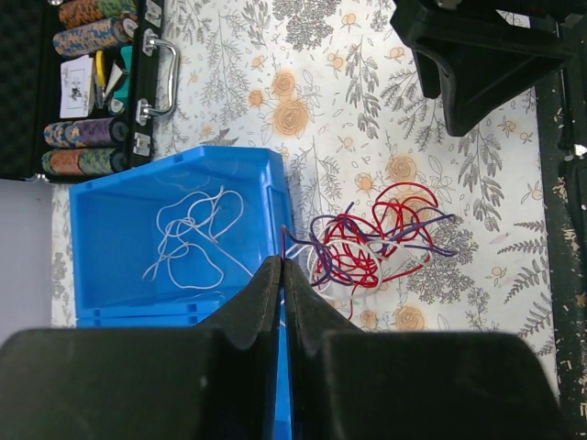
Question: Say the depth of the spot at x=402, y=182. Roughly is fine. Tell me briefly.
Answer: Somewhere near 14 in.

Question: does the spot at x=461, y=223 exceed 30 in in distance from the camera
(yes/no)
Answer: no

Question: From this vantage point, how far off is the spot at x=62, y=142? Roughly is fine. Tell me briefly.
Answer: Its depth is about 21 in.

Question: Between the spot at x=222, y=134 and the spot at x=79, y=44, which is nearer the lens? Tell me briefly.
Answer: Should be the spot at x=222, y=134.

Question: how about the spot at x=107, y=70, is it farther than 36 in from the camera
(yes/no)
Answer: no

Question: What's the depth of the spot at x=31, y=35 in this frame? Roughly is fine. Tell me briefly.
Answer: Looks like 22 in.

